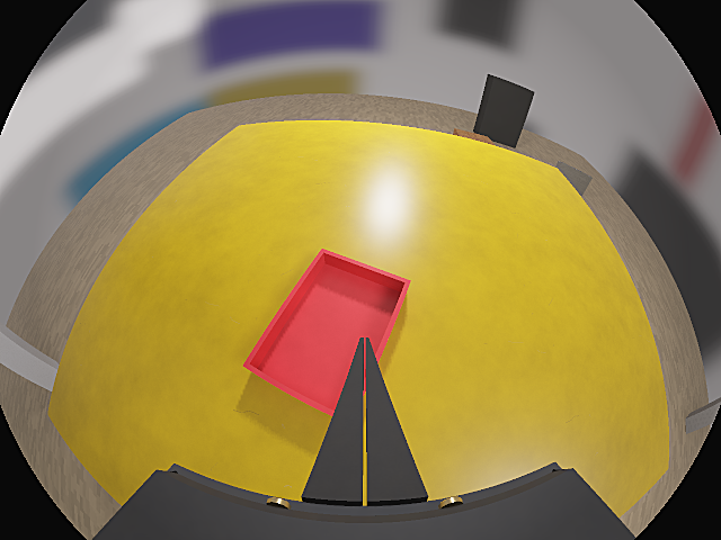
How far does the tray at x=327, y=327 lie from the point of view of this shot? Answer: Maybe 245 millimeters.
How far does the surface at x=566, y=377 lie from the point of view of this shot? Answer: Maybe 205 millimeters.
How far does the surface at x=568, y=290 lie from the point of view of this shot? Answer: Maybe 287 millimeters.
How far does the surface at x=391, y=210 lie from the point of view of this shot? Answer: Maybe 370 millimeters.
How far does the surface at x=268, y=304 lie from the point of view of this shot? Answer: Maybe 262 millimeters.
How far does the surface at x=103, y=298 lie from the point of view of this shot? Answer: Maybe 238 millimeters.
